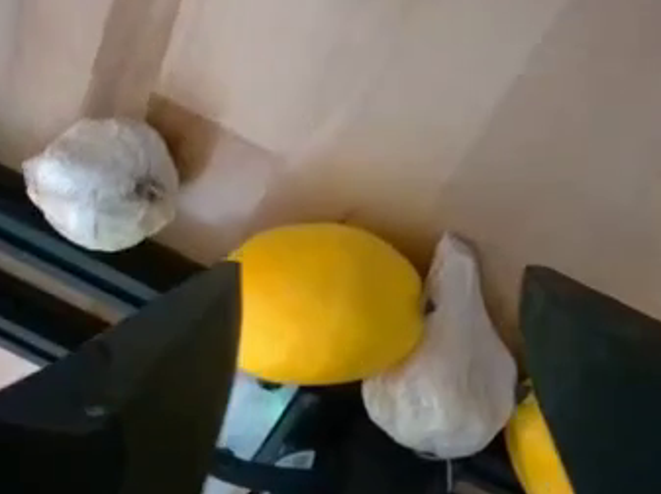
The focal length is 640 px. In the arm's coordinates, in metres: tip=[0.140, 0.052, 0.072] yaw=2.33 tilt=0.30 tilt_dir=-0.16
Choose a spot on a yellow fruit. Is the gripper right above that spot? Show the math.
Yellow fruit: at (326, 302)
Going straight down, the gripper lands at: (419, 102)
Error right in the image: about -0.018 m
Error up in the image: about -0.044 m
Image right, in the arm's axes = (cos(yaw), sin(yaw)) = (cos(2.33), sin(2.33)) = (-0.688, 0.725)
Image up, in the arm's axes = (-sin(yaw), cos(yaw)) = (-0.725, -0.688)
Move = error right * image right + error up * image up = -0.018 * (-0.688, 0.725) + (-0.044) * (-0.725, -0.688) = (0.044, 0.017) m
New position = tip + move = (0.140, 0.052) + (0.044, 0.017) = (0.184, 0.069) m
Length of the move = sqrt(0.044^2 + 0.017^2) = 0.047 m
Lined up (within 0.02 m)? 0.047 >= 0.02, so no
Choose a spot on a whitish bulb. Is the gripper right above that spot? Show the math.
Whitish bulb: at (452, 363)
Going straight down, the gripper lands at: (419, 102)
Error right in the image: about 0.017 m
Error up in the image: about -0.069 m
Image right, in the arm's axes = (cos(yaw), sin(yaw)) = (cos(2.33), sin(2.33)) = (-0.688, 0.725)
Image up, in the arm's axes = (-sin(yaw), cos(yaw)) = (-0.725, -0.688)
Move = error right * image right + error up * image up = 0.017 * (-0.688, 0.725) + (-0.069) * (-0.725, -0.688) = (0.038, 0.060) m
New position = tip + move = (0.140, 0.052) + (0.038, 0.060) = (0.178, 0.112) m
Length of the move = sqrt(0.038^2 + 0.060^2) = 0.071 m
Lined up (within 0.02 m)? 0.071 >= 0.02, so no
